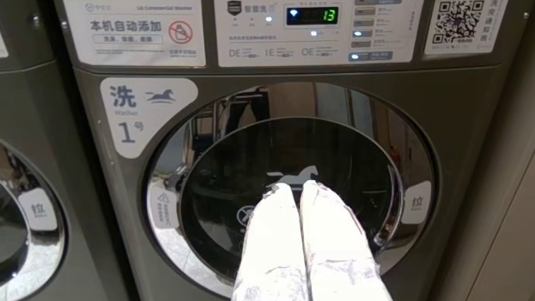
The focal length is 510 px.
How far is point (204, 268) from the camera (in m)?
1.048
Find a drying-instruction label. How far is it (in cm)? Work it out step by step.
Location: (133, 28)
Opposite edges: (69, 28), (202, 30)
Apparent span = √((202 - 69)² + (30 - 28)²) = 133 px
True span ≈ 18.7 cm
Depth = focal length · true span / apparent span = 510 · 18.7 / 133 = 71.7 cm
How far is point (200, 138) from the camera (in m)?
0.830
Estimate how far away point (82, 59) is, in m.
0.735
